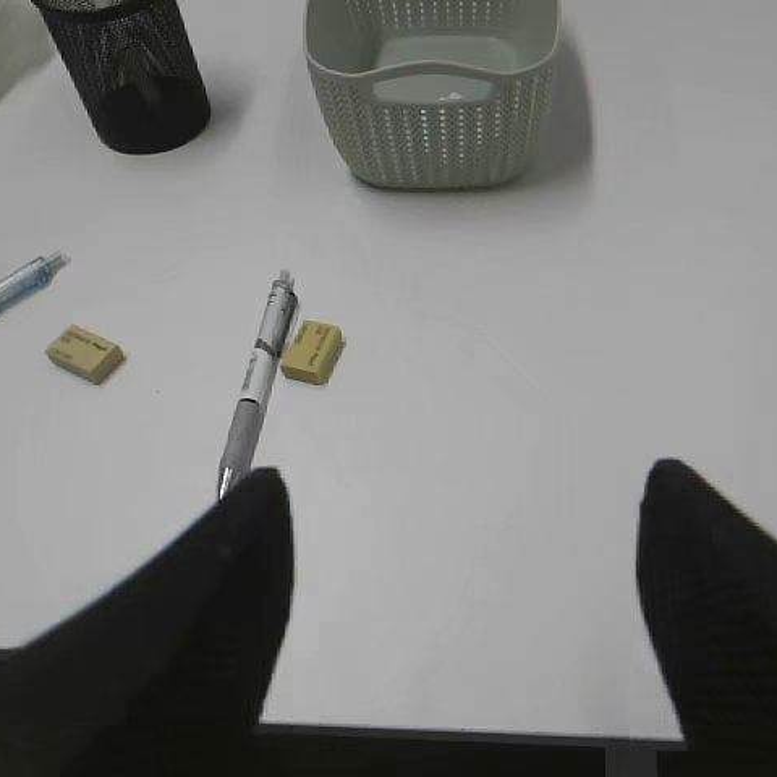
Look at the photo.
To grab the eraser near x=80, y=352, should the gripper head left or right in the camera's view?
left
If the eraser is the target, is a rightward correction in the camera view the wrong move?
yes
